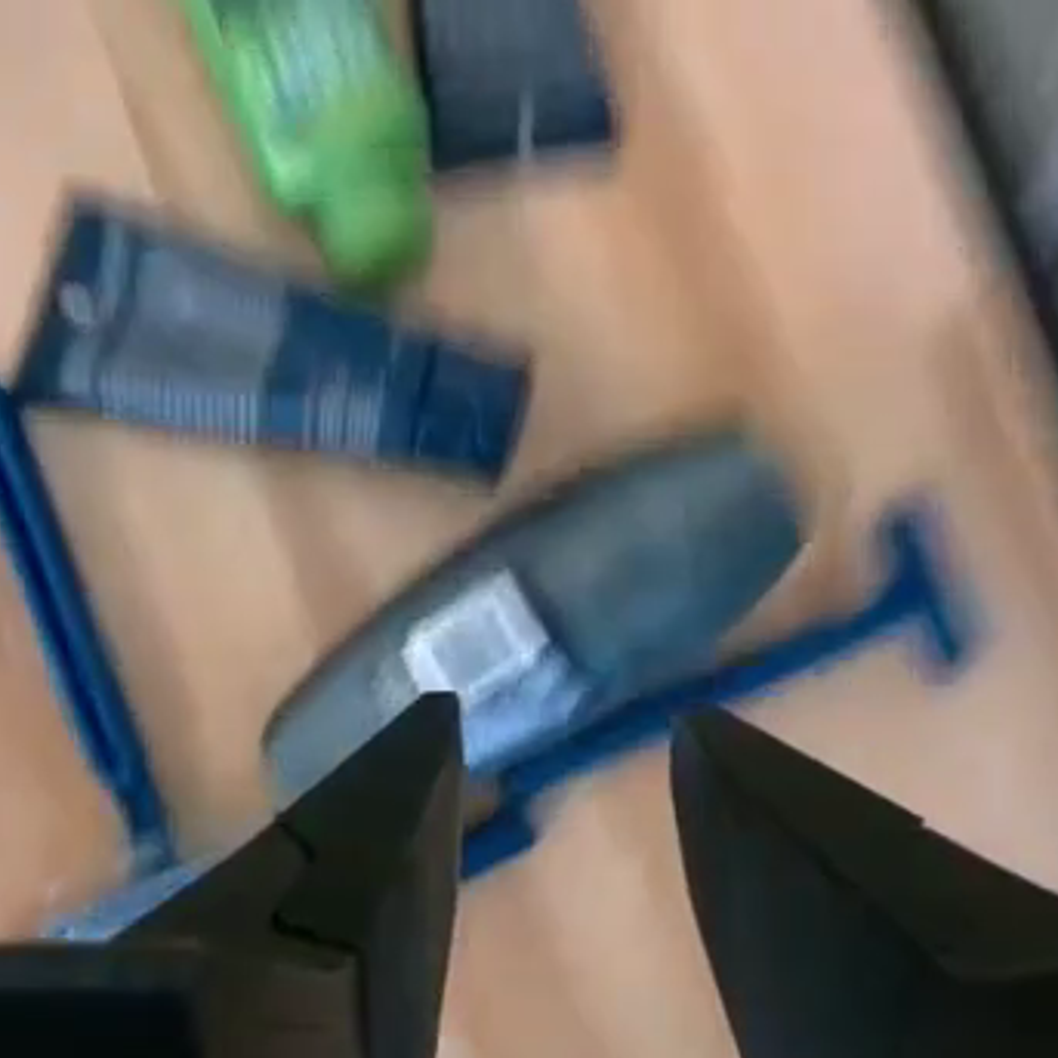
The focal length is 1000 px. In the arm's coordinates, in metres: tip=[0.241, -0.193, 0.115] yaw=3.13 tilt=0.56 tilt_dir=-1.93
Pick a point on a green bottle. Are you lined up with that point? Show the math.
Green bottle: at (316, 78)
Going straight down, the gripper lands at: (419, 741)
Error right in the picture: about -0.027 m
Error up in the picture: about 0.127 m
Picture right, in the arm's axes = (cos(yaw), sin(yaw)) = (cos(3.13), sin(3.13)) = (-1.000, 0.012)
Picture up, in the arm's axes = (-sin(yaw), cos(yaw)) = (-0.012, -1.000)
Move = error right * picture right + error up * picture up = -0.027 * (-1.000, 0.012) + 0.127 * (-0.012, -1.000) = (0.025, -0.127) m
New position = tip + move = (0.241, -0.193) + (0.025, -0.127) = (0.266, -0.320) m
Length of the move = sqrt(0.025^2 + (-0.127)^2) = 0.129 m
Lined up (within 0.02 m)? 0.129 >= 0.02, so no
